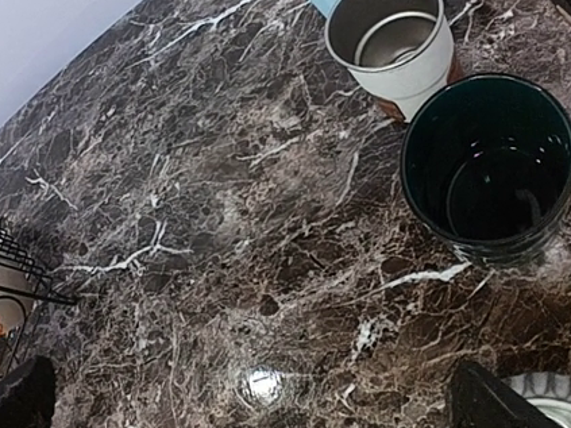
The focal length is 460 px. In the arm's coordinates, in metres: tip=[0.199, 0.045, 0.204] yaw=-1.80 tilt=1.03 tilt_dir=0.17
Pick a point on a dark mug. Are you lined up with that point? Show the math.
Dark mug: pixel (496, 157)
Going straight down, the gripper lands at: (434, 369)
Error right in the picture ≈ 0.059 m
Error up in the picture ≈ 0.122 m
Picture right, in the arm's axes = (cos(yaw), sin(yaw)) = (cos(-1.80), sin(-1.80)) = (-0.227, -0.974)
Picture up, in the arm's axes = (-sin(yaw), cos(yaw)) = (0.974, -0.227)
Move = error right × picture right + error up × picture up = 0.059 × (-0.227, -0.974) + 0.122 × (0.974, -0.227) = (0.105, -0.085) m
Target = tip + move = (0.199, 0.045) + (0.105, -0.085) = (0.304, -0.040) m
Length of the move = √(0.105² + (-0.085)²) = 0.135 m
Lined up (within 0.02 m)? 0.135 ≥ 0.02, so no
